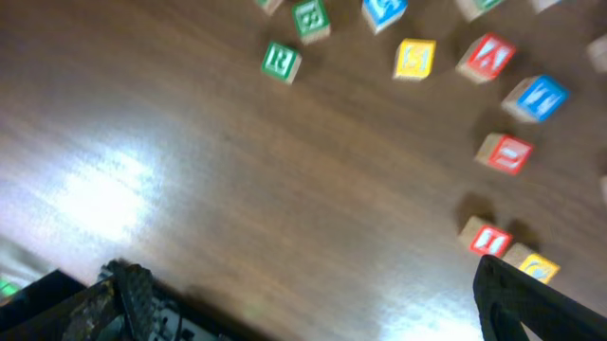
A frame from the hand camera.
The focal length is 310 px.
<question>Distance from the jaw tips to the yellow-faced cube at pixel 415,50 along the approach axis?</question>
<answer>23.9 centimetres.</answer>
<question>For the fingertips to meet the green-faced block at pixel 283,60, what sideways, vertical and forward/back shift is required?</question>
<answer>Left 2.1 centimetres, up 3.6 centimetres and forward 25.5 centimetres.</answer>
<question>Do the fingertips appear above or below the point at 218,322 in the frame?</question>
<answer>Above.</answer>
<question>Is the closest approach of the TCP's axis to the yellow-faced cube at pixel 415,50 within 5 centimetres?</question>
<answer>No.</answer>
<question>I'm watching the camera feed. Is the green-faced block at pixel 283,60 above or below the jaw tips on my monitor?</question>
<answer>Above.</answer>
